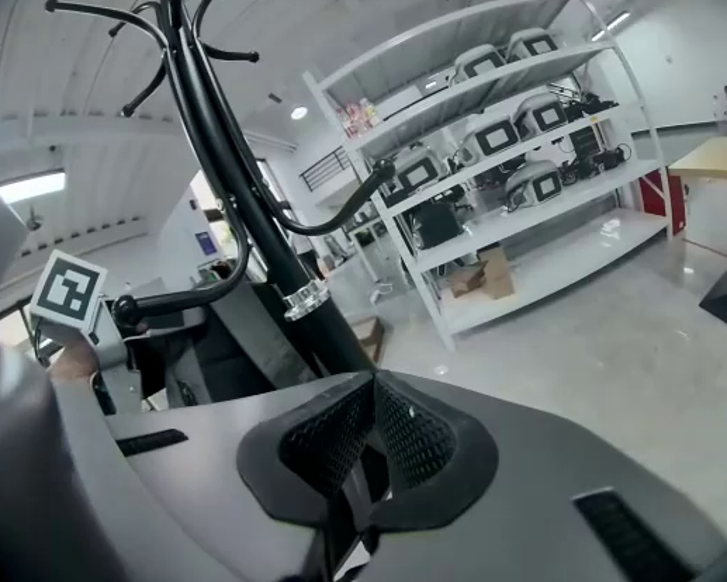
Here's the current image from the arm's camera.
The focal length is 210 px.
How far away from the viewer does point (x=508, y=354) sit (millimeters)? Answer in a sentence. The range from the camera to point (x=508, y=354) is 1089 mm.
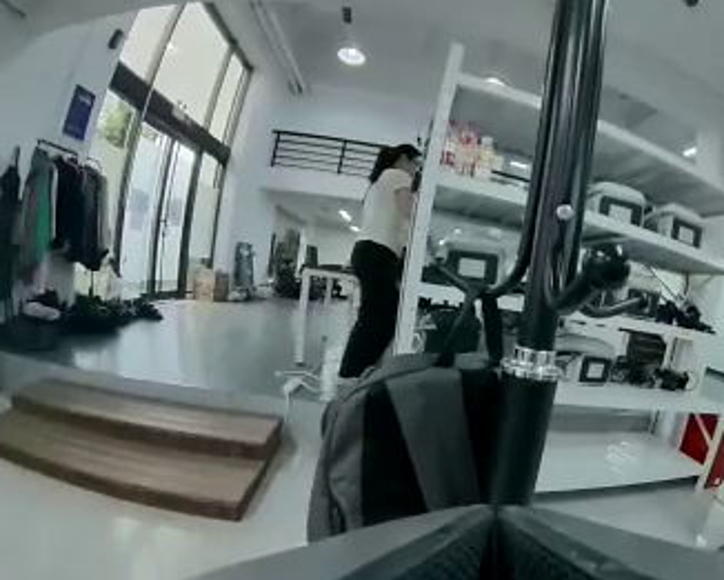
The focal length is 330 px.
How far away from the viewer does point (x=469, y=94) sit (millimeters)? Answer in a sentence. The range from the camera to point (x=469, y=94) is 1272 mm.
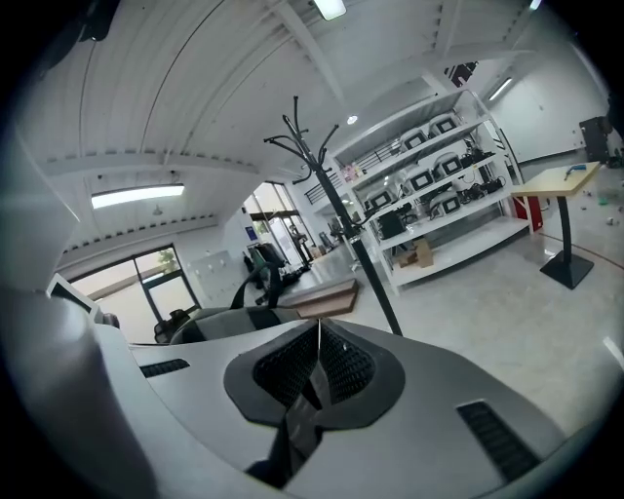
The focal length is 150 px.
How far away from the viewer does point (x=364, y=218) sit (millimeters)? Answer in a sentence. The range from the camera to point (x=364, y=218) is 1574 mm.
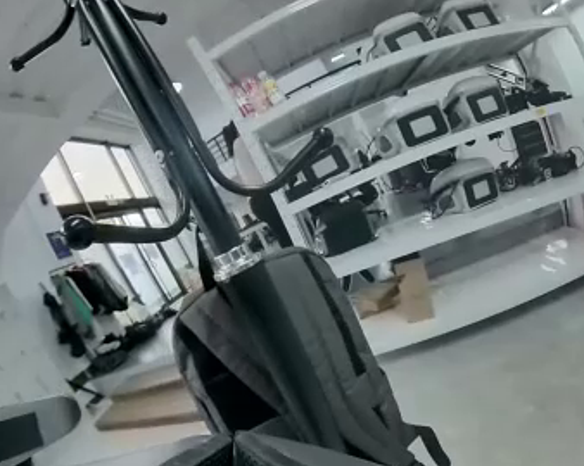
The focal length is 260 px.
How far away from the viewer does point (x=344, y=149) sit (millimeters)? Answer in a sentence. The range from the camera to point (x=344, y=149) is 1398 mm.
